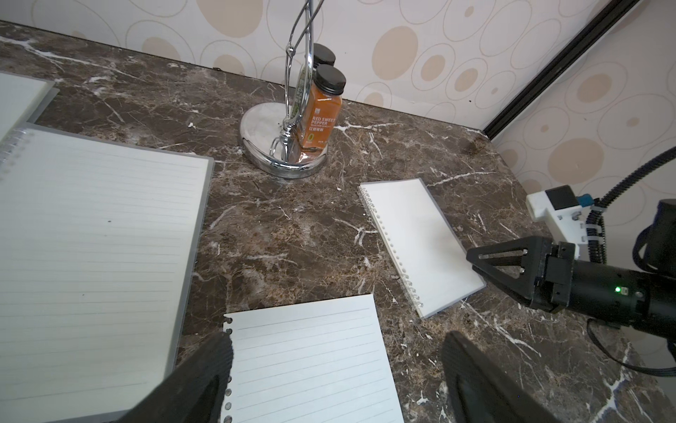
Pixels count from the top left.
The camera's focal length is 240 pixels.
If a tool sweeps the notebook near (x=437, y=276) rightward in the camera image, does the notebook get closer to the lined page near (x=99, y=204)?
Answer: No.
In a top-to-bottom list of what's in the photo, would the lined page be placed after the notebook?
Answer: No.
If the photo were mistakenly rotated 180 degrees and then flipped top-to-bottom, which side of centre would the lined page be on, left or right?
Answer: Right.
